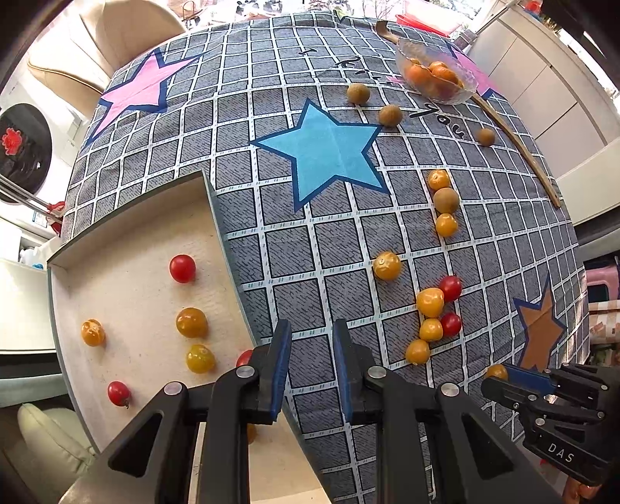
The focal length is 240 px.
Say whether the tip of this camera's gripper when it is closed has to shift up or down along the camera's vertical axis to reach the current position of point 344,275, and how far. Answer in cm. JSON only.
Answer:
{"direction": "up", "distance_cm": 2.6}

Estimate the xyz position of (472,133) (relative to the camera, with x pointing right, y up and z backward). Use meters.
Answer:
(0.220, 0.178, -0.236)

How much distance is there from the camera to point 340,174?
20.4 centimetres

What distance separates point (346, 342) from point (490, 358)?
0.193 metres

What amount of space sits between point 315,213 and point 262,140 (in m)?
0.094

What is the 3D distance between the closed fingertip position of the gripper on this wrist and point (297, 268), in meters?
0.063

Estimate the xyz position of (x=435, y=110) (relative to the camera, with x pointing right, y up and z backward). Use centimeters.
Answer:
(15.9, 19.9, -23.2)

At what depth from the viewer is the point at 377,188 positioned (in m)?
0.204

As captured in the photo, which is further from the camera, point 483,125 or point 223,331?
point 483,125

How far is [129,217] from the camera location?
162 mm

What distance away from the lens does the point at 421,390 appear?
6.9 centimetres

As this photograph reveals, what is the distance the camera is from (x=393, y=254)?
17.5 cm

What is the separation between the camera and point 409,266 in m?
0.191

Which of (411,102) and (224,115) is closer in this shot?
(224,115)

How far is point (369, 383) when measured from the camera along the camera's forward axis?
2.90 inches

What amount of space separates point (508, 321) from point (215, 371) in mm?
288

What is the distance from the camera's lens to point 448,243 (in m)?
0.198

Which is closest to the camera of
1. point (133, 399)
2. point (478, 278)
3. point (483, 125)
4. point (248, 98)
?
point (133, 399)

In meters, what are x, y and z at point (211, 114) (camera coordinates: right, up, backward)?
(-0.111, 0.165, -0.209)

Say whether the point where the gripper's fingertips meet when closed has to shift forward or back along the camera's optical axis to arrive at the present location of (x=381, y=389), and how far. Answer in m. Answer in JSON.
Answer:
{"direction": "back", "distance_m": 0.061}

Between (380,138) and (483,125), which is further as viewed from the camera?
(483,125)

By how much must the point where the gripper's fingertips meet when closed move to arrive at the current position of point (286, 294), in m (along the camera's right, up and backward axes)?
(-0.019, 0.012, -0.049)

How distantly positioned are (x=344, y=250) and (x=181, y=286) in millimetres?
136

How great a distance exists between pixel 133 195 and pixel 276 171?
0.153 metres

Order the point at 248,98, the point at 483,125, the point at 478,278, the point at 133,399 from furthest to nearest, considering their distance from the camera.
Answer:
the point at 483,125, the point at 248,98, the point at 478,278, the point at 133,399

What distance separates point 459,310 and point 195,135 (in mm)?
313

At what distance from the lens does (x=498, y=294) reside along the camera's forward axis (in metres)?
0.192
